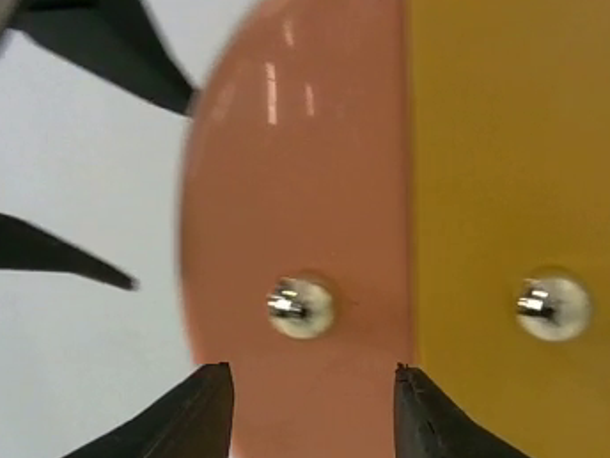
[INFO] closer to viewer the point at x=334, y=421 vs the point at x=156, y=13: The point at x=334, y=421.
[INFO] more remote of the point at x=336, y=4 and the point at x=45, y=297: The point at x=45, y=297.
[INFO] the point at x=541, y=265 depth value: 20.2 cm.
[INFO] foreground pick, the point at x=82, y=235 vs the point at x=414, y=9: The point at x=414, y=9.
